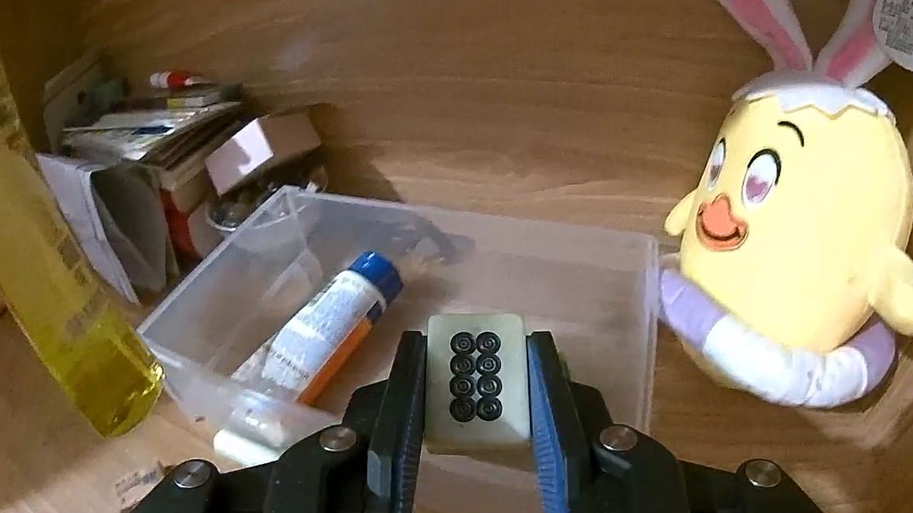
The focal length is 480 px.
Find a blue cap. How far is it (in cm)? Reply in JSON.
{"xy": [377, 274], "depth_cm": 30.6}
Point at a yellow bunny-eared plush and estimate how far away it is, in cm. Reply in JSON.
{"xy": [791, 211], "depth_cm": 18.3}
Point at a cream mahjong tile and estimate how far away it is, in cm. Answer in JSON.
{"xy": [477, 382], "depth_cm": 10.7}
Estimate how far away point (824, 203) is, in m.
0.17
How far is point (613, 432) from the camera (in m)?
0.08
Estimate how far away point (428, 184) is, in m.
0.40
